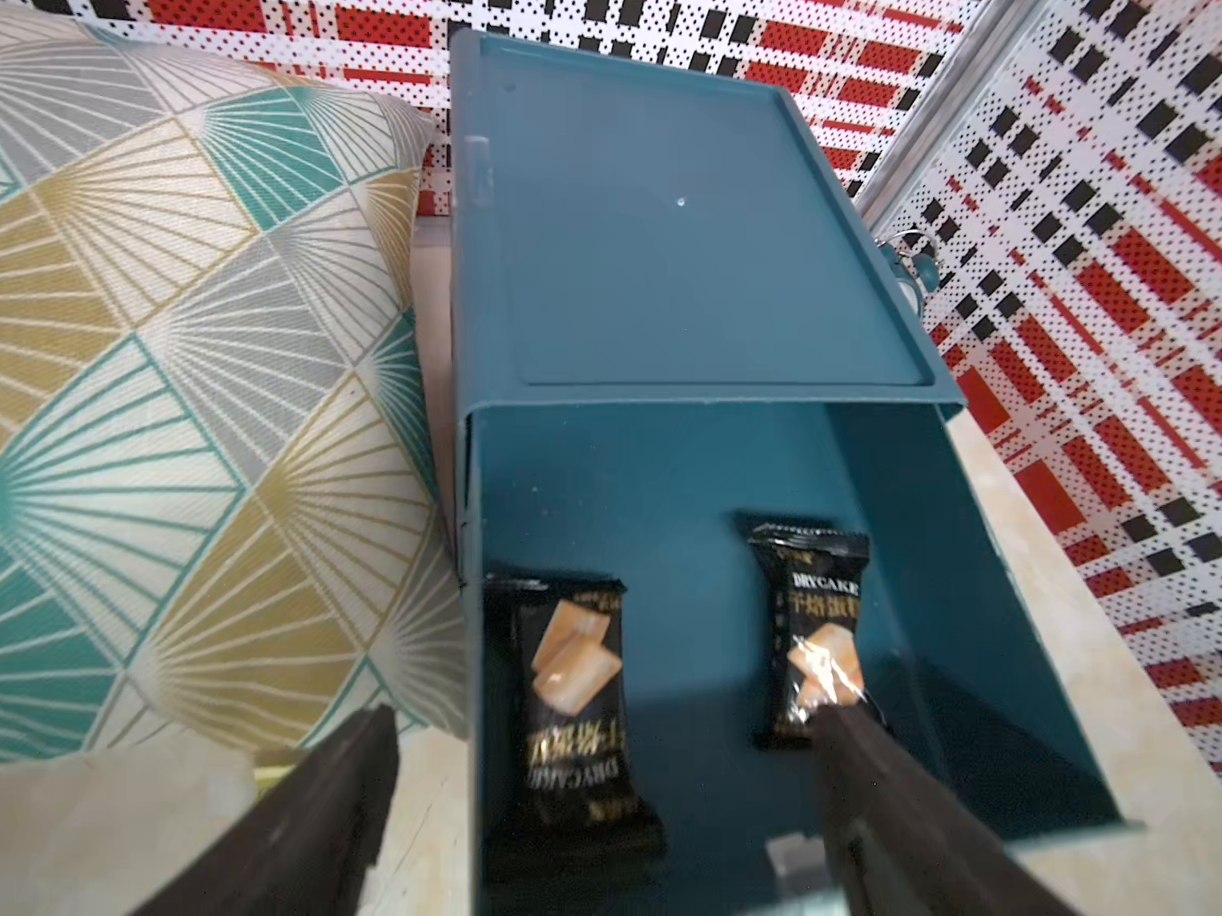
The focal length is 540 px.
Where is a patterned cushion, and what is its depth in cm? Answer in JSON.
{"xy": [136, 540], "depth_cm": 19.7}
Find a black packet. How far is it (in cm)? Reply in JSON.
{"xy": [579, 821], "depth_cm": 15.6}
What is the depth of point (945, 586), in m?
0.213
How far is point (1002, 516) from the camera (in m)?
0.491
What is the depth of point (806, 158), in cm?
27.7
